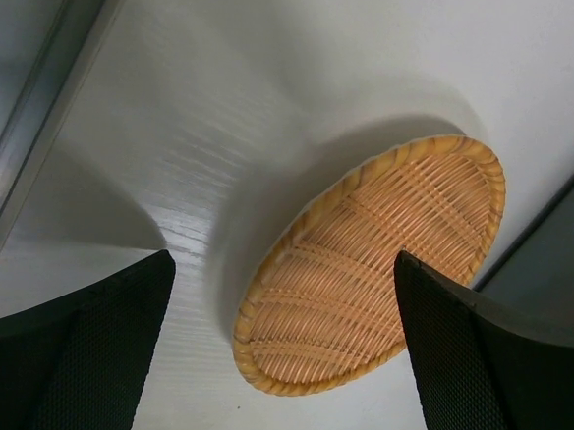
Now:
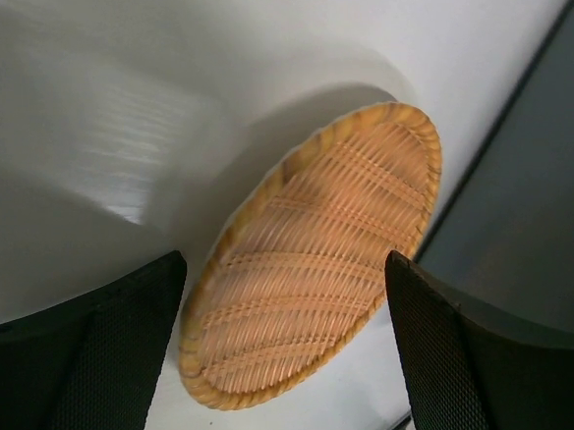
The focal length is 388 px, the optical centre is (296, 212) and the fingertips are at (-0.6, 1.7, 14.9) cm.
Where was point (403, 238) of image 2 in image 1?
[454, 274]
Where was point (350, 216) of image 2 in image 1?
[407, 238]
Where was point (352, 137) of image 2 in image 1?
[424, 161]
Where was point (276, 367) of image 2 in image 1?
[310, 367]
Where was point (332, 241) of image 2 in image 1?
[386, 258]
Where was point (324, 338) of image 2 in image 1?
[360, 353]
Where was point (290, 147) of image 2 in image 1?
[369, 156]
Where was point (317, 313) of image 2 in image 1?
[358, 326]
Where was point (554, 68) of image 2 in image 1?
out of view
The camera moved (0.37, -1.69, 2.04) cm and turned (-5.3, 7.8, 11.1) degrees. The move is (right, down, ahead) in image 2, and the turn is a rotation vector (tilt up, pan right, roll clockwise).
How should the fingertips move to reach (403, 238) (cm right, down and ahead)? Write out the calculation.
Match in image 1: (454, 274)
Lens distortion: small
With the camera's turn undone = (454, 274) rotated by (5.3, -7.8, -11.1) degrees = (400, 211)
Parallax in y = 211 - 238 = -27 px
Pixels from centre = 211 - 212 = -1 px
Depth = (focal length * move down - pixels from centre * move ahead) / parallax = (388 * (-1.69) - (-1) * 2.04) / (-27) = (-655.72 - (-2.04)) / (-27) = -653.68 / (-27) = 24.2 cm
Right of the camera = (x - centre x) * depth / focal length = (403 - 296) * 24.2 / 388 = 6.7 cm
Down from the camera = (y - centre y) * depth / focal length = (238 - 212) * 24.2 / 388 = 1.6 cm
Offset = (right, down, depth) - fingertips = (6.7, 1.6, 24.2) - (-0.6, 1.7, 14.9) = (7.3, -0.1, 9.3) cm
If I closed now, would that point be between the fingertips? no
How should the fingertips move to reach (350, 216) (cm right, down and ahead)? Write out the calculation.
Match in image 1: (407, 238)
Lens distortion: small
With the camera's turn undone = (407, 238) rotated by (5.3, -7.8, -11.1) degrees = (351, 186)
Parallax in y = 186 - 216 = -30 px
Pixels from centre = 186 - 212 = -26 px
Depth = (focal length * move down - pixels from centre * move ahead) / parallax = (388 * (-1.69) - (-26) * 2.04) / (-30) = (-655.72 - (-53.04)) / (-30) = -602.68 / (-30) = 20.1 cm
Right of the camera = (x - centre x) * depth / focal length = (350 - 296) * 20.1 / 388 = 2.8 cm
Down from the camera = (y - centre y) * depth / focal length = (216 - 212) * 20.1 / 388 = 0.2 cm
Offset = (right, down, depth) - fingertips = (2.8, 0.2, 20.1) - (-0.6, 1.7, 14.9) = (3.4, -1.5, 5.2) cm
If I closed now, would that point be between the fingertips? no
